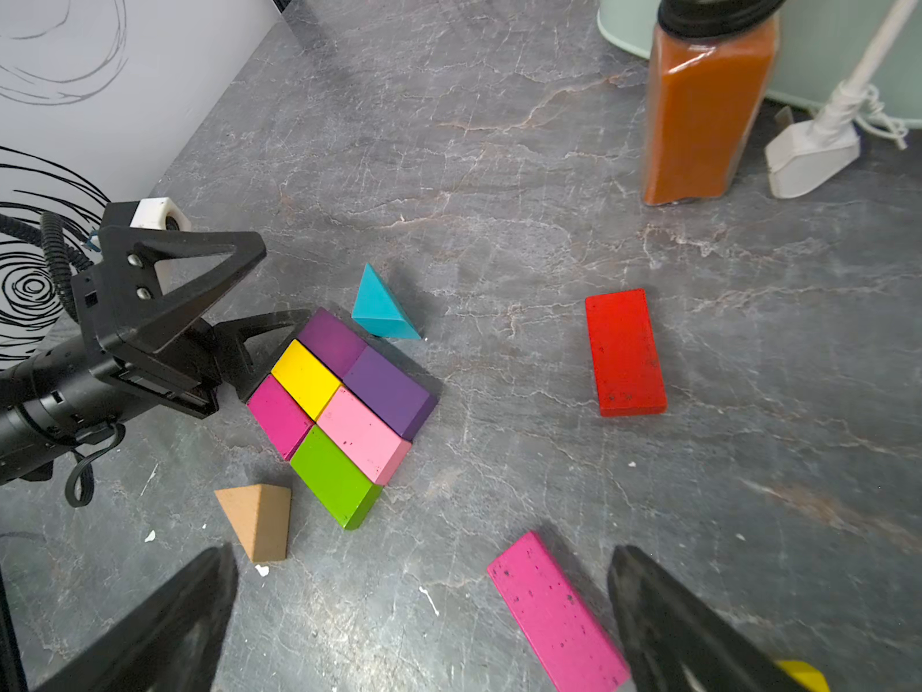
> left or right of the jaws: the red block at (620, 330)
right
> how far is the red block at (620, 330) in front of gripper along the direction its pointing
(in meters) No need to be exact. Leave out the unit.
0.12
